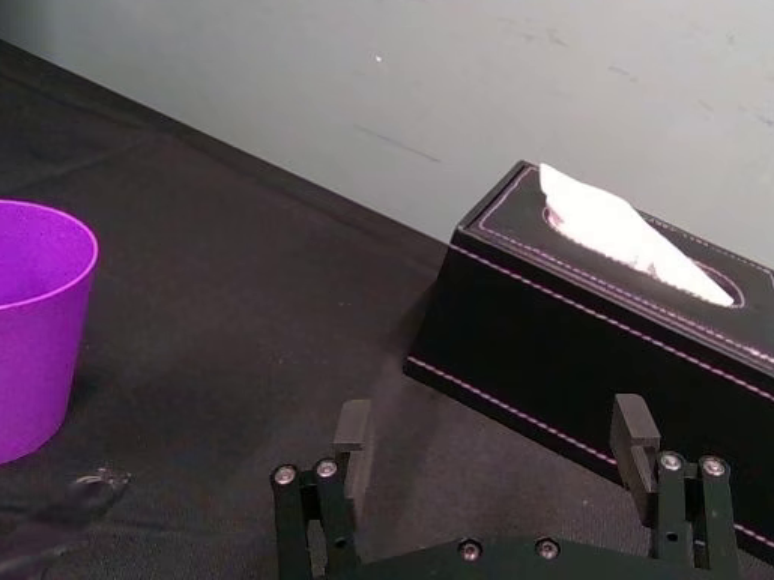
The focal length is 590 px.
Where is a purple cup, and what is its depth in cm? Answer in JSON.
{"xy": [21, 323], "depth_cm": 17.8}
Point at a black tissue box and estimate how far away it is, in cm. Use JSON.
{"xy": [645, 340], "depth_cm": 26.4}
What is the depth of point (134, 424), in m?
0.24
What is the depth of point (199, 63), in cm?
77.0
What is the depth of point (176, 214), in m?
0.38
